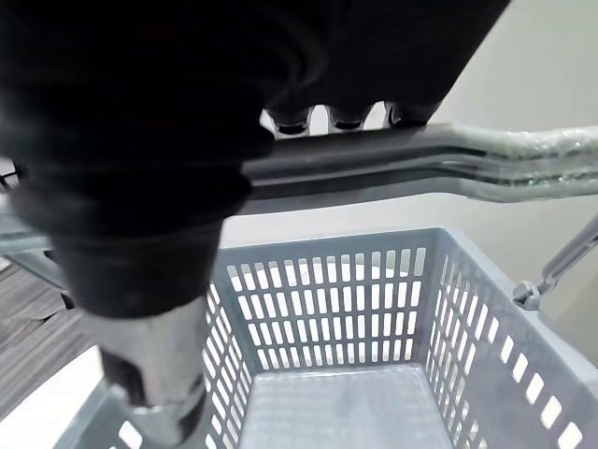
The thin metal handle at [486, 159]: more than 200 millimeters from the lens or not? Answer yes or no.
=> No.
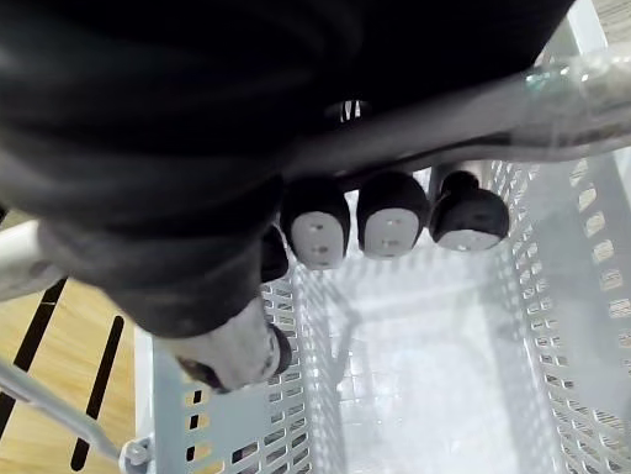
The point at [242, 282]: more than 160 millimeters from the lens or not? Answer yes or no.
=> No.
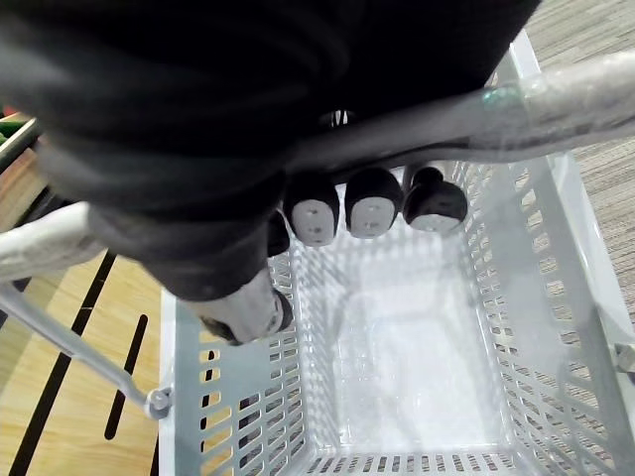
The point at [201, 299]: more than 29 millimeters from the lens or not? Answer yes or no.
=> Yes.
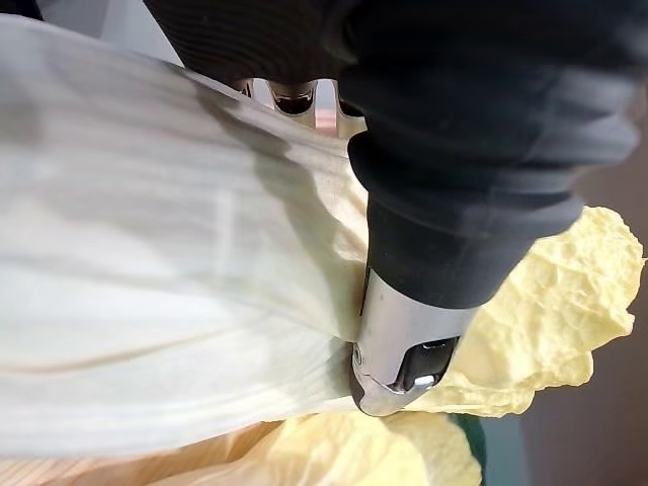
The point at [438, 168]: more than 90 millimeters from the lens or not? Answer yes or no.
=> No.
